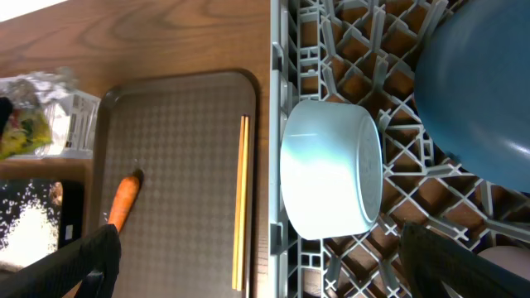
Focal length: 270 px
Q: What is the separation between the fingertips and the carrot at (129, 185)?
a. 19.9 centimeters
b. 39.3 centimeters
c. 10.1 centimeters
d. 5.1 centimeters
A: b. 39.3 centimeters
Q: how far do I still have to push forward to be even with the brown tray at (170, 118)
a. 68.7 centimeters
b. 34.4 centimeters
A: b. 34.4 centimeters
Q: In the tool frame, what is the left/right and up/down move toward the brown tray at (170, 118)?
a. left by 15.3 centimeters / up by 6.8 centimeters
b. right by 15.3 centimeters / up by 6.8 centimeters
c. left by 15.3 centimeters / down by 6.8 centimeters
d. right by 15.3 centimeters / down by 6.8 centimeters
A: c. left by 15.3 centimeters / down by 6.8 centimeters
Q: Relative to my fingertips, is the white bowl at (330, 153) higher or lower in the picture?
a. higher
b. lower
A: a. higher
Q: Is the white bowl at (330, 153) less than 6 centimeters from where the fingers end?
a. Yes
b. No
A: b. No
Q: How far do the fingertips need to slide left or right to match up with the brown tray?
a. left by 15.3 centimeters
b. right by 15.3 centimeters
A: a. left by 15.3 centimeters
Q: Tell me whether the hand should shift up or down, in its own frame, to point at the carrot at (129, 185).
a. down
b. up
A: a. down
